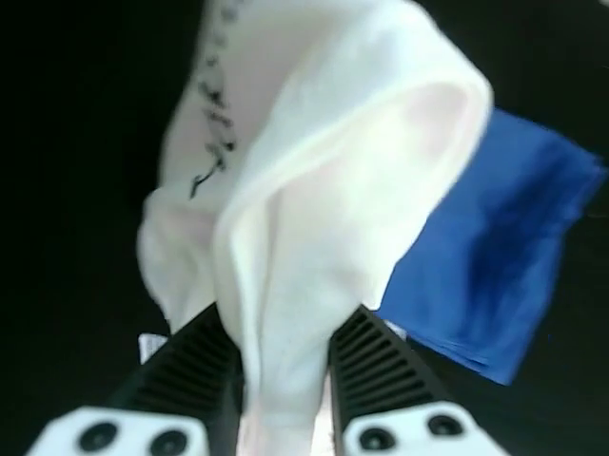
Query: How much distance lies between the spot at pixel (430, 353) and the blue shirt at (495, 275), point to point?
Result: It comes to 6.6 cm.
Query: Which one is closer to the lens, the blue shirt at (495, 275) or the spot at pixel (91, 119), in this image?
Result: That's the spot at pixel (91, 119).
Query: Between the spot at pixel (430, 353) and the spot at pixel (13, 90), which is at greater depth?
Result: The spot at pixel (430, 353).
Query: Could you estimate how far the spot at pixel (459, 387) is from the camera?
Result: Roughly 28.9 cm from the viewpoint.
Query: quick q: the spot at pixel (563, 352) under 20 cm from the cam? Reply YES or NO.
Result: NO
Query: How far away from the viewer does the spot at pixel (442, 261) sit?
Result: Approximately 27.4 cm.
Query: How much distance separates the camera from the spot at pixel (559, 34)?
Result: Approximately 29.6 cm.
